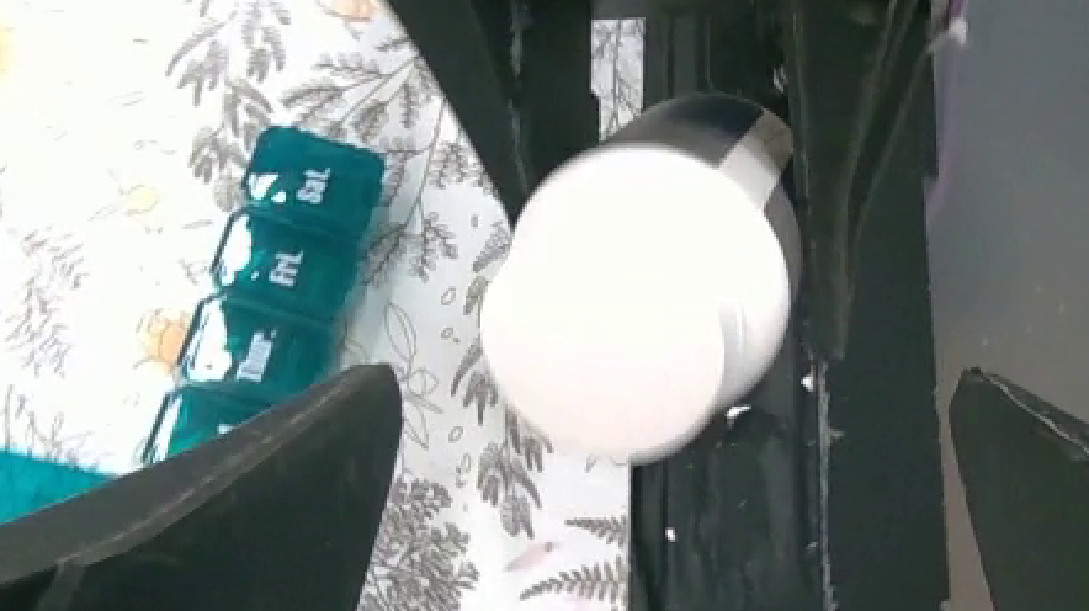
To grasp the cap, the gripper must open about 4.8 cm.
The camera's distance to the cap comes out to 14.1 cm.
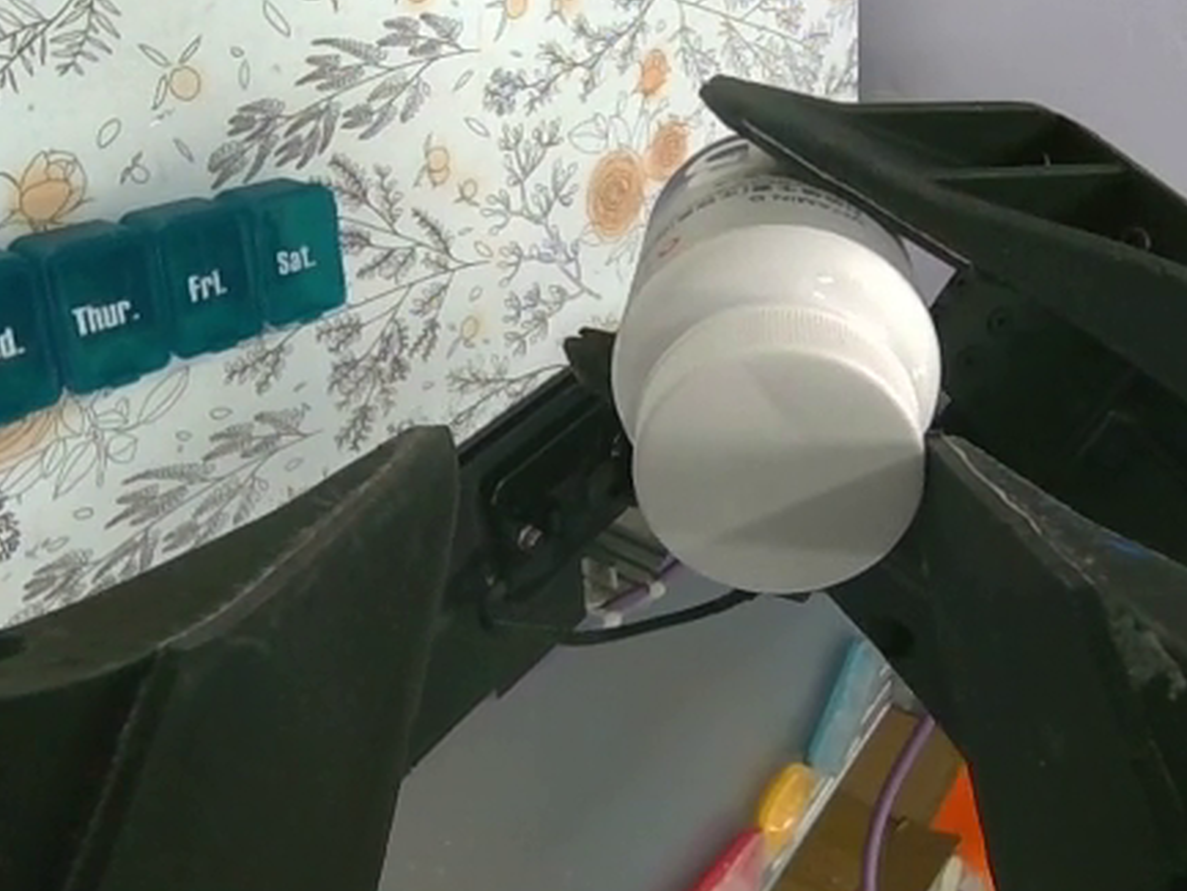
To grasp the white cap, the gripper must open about 3.8 cm.
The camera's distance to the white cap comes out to 13.9 cm.
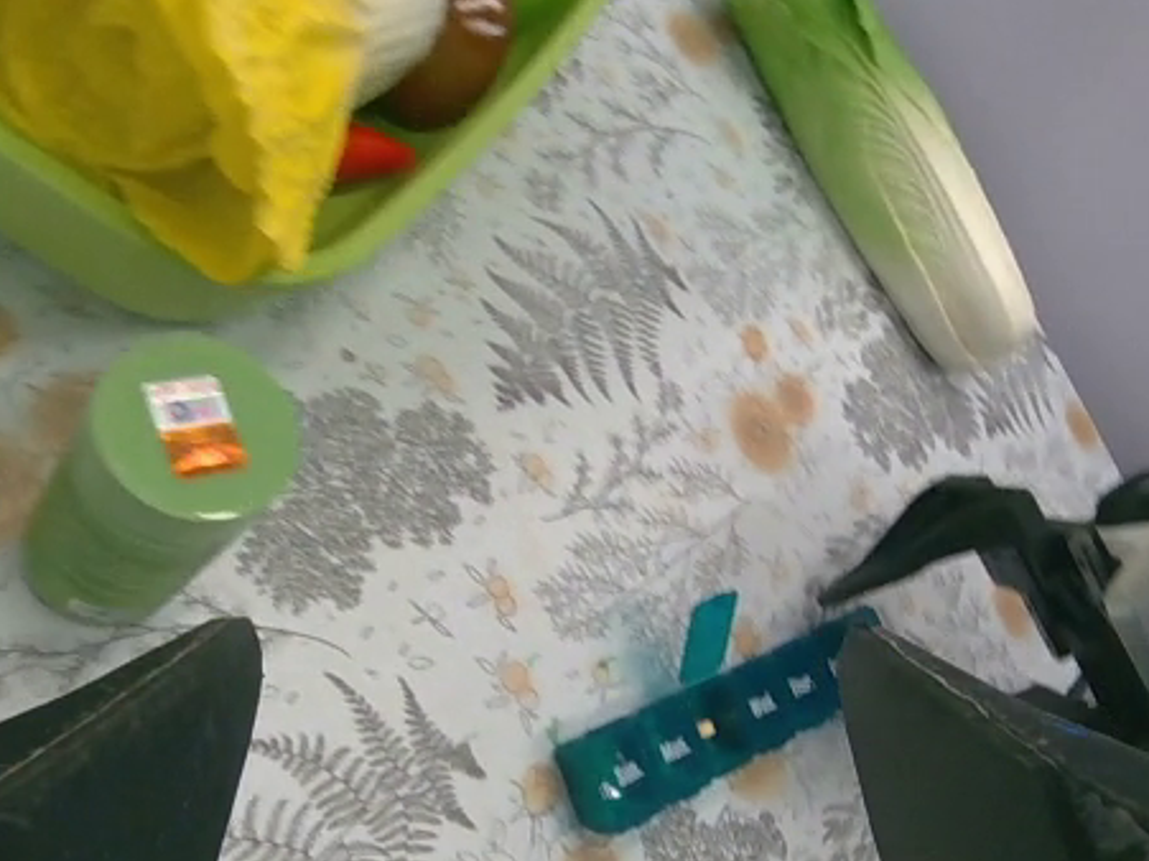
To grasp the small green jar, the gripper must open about 4.4 cm.
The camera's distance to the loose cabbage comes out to 59.8 cm.
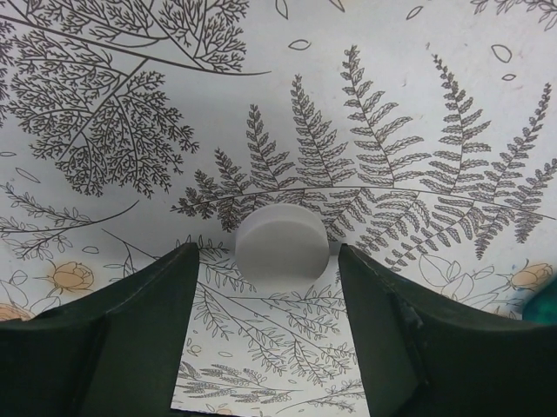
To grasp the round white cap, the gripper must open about 3.8 cm.
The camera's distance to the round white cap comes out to 13.7 cm.
